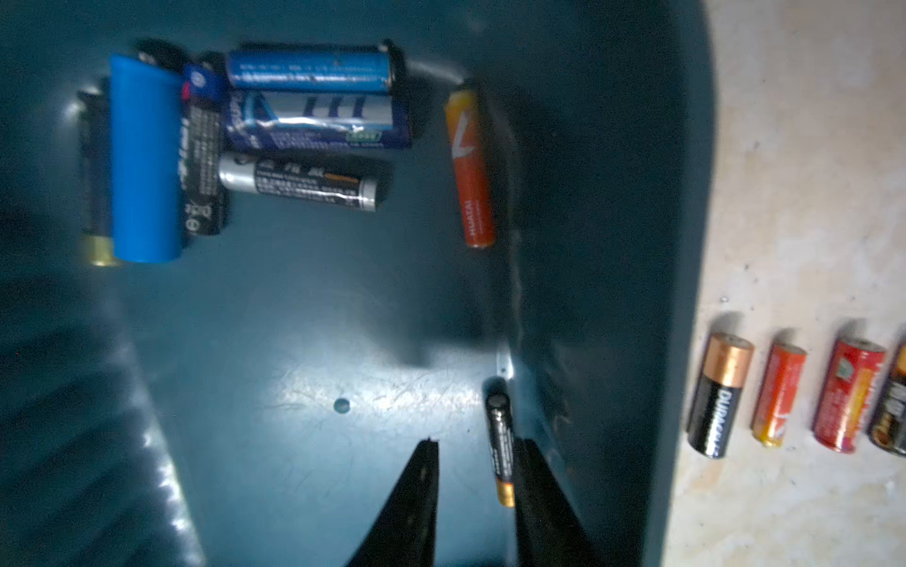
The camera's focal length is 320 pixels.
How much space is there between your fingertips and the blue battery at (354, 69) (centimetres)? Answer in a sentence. The gap is 11.0 centimeters.
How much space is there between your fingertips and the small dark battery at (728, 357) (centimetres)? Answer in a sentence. The gap is 10.8 centimeters.
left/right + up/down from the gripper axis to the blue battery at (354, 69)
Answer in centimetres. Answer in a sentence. Move 3.5 centimeters to the left and 9.7 centimeters up.
